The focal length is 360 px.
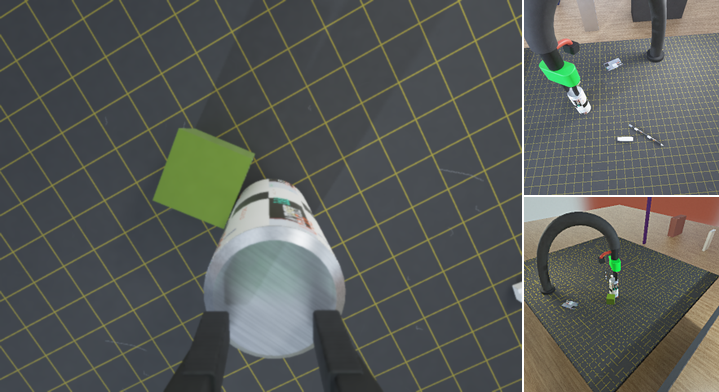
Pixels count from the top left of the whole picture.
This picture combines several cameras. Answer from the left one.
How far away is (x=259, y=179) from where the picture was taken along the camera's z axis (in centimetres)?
25.8

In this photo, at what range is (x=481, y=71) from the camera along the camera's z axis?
241 millimetres

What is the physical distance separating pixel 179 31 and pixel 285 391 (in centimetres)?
28.1

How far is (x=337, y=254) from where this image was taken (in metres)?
0.27

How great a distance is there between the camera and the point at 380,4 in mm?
235

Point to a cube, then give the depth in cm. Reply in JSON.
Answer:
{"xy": [203, 177], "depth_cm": 21.2}

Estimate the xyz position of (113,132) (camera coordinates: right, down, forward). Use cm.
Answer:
(-10.4, -4.5, 25.4)

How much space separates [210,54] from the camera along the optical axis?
9.56 inches

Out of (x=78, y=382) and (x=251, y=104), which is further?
(x=78, y=382)

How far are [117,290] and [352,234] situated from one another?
183mm

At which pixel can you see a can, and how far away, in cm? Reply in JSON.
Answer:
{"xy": [272, 272], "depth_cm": 12.8}

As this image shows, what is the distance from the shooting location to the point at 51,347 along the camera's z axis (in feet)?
0.94

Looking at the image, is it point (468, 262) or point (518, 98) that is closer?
point (518, 98)

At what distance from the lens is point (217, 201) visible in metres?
0.21

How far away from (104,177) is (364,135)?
0.19m

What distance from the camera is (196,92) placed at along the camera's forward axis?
24.8cm

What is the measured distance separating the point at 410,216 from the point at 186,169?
16.3cm

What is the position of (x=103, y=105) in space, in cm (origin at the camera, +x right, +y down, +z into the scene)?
(-11.0, -6.3, 25.0)

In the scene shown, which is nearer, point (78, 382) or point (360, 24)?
point (360, 24)
